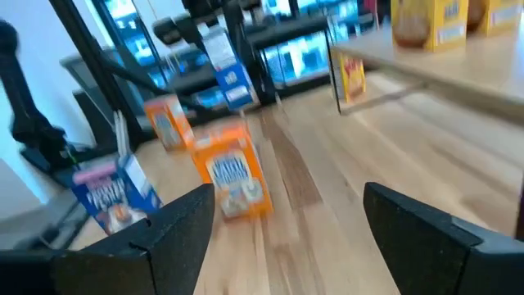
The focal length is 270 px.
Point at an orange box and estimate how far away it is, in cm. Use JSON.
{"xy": [164, 111], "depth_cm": 59.9}
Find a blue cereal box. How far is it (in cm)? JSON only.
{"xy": [113, 191], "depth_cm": 34.3}
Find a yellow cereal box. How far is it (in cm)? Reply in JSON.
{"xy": [352, 65], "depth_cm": 59.6}
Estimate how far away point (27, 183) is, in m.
2.536
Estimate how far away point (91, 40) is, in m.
0.641
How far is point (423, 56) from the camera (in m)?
0.292
